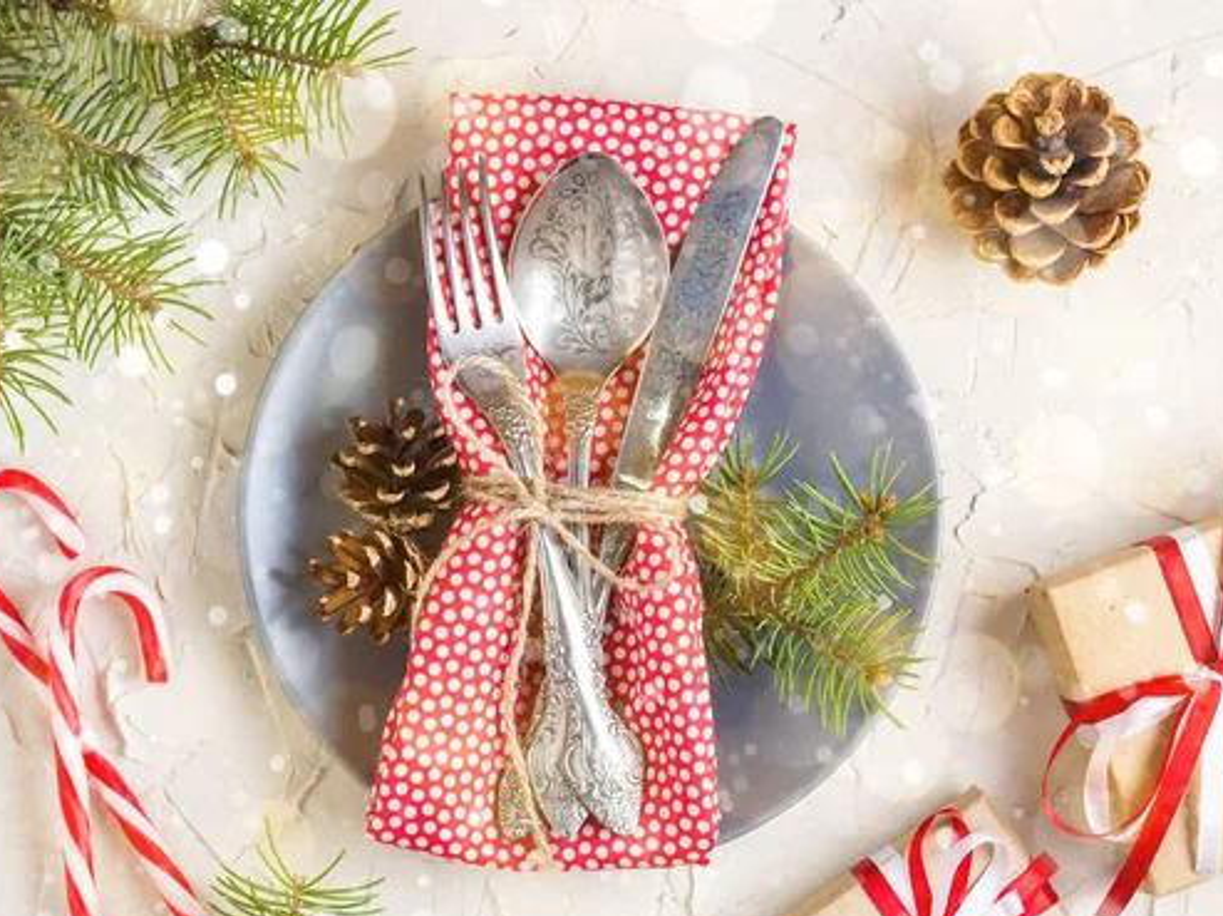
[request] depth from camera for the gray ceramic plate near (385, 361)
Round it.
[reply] 64 centimeters
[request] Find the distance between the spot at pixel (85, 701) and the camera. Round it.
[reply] 67 centimeters
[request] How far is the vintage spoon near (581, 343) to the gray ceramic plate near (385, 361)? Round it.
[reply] 6 centimeters
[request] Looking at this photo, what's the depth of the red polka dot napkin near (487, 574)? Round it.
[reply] 61 centimeters
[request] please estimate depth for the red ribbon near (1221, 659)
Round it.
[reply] 65 centimeters
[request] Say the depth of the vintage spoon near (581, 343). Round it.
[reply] 63 centimeters
